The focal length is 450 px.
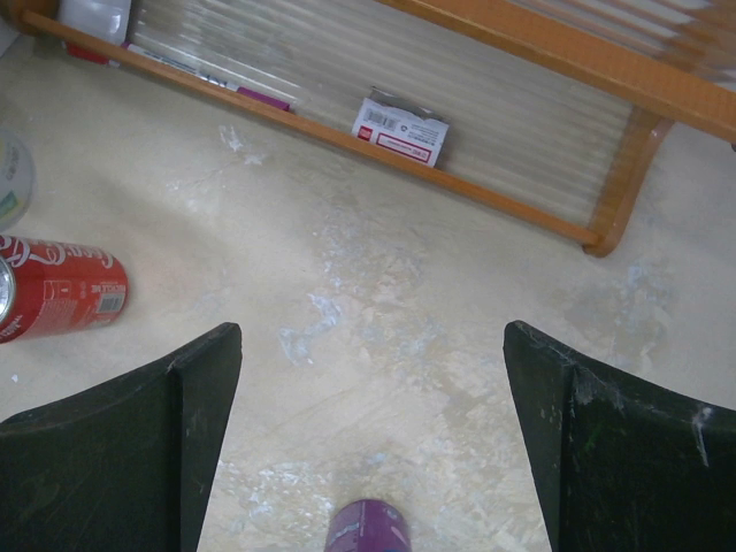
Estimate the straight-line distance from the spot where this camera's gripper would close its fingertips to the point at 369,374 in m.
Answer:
0.223

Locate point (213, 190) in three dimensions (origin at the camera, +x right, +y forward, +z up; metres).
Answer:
(-0.132, 0.366, 0.075)

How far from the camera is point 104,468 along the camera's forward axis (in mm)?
74

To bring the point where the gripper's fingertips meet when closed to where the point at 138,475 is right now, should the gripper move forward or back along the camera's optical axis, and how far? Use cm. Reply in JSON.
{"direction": "back", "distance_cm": 6.5}

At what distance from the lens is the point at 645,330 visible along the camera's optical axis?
36.7 centimetres

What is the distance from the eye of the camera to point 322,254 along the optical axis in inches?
14.41

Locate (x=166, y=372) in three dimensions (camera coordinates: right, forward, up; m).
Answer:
(-0.047, 0.101, -0.020)

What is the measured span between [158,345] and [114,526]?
314 millimetres

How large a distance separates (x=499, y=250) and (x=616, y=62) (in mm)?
176

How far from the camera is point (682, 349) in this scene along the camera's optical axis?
36.7cm

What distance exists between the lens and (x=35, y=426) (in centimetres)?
6.8

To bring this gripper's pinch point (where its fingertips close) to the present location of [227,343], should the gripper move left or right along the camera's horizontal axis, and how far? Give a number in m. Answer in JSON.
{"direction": "left", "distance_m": 0.043}

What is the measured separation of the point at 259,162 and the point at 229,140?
0.031 metres

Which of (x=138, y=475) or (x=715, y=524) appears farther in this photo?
(x=138, y=475)

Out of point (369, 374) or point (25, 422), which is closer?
point (25, 422)

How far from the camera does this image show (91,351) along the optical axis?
36.3 cm

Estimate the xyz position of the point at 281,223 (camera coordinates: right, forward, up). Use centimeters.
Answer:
(-7.6, 36.6, 4.7)

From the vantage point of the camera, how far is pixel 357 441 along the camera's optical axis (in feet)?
1.191

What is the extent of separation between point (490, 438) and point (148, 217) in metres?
0.330

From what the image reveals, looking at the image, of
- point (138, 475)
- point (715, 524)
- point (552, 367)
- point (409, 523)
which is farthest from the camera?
point (409, 523)

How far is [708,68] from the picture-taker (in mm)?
283

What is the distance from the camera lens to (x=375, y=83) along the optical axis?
1.205ft

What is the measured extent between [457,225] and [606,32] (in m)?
0.202

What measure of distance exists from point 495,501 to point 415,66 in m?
0.360

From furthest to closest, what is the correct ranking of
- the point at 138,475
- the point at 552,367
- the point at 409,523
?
the point at 409,523 > the point at 552,367 > the point at 138,475

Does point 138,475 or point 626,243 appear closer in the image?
point 138,475

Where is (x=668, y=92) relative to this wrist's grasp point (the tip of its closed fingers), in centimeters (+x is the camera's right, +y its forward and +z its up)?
(13.9, 6.0, 10.5)
